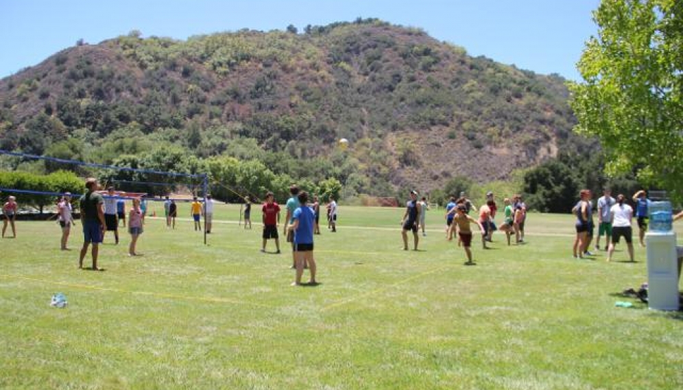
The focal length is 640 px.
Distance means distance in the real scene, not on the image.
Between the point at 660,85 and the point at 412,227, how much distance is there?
34.5 ft

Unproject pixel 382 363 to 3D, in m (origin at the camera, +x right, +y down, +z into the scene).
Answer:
(0.42, 1.72, 6.50)

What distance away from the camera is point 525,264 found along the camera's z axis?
15516 millimetres

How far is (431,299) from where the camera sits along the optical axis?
33.8 ft

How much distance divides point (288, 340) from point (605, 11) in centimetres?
729

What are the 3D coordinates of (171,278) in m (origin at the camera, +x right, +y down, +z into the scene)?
(-3.35, 1.65, 12.54)

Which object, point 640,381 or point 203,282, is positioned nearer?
point 640,381

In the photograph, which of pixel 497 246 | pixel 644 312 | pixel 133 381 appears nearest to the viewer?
pixel 133 381

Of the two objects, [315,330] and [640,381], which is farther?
[315,330]

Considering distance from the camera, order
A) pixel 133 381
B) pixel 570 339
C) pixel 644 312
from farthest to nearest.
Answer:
pixel 644 312, pixel 570 339, pixel 133 381

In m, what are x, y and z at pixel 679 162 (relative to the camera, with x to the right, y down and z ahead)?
(5.04, -0.48, 9.49)

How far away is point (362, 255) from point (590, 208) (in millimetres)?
6310

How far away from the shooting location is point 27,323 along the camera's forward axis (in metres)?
7.78

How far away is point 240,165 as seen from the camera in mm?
78438

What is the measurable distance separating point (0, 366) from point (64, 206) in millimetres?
14187

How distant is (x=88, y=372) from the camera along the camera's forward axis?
592cm

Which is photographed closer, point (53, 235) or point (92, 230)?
point (92, 230)

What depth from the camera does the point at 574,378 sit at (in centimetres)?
608

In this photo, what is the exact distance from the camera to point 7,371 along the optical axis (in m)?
5.77

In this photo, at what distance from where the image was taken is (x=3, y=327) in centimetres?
744

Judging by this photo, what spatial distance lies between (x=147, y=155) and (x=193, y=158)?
641cm

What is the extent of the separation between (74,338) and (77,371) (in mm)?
1343

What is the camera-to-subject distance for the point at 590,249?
20.1 meters
